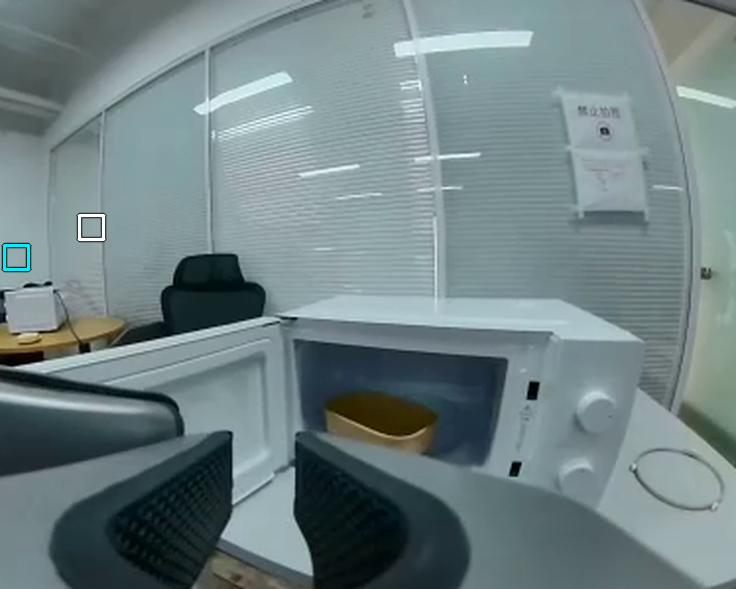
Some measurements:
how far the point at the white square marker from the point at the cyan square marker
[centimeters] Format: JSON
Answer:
{"answer_cm": 104}
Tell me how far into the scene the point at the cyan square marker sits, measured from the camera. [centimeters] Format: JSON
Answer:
{"answer_cm": 141}
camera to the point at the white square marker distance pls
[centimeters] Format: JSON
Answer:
{"answer_cm": 153}
